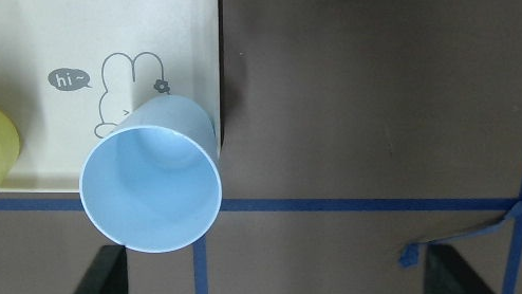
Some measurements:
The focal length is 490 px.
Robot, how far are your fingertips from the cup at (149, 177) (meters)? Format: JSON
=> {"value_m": 0.181}
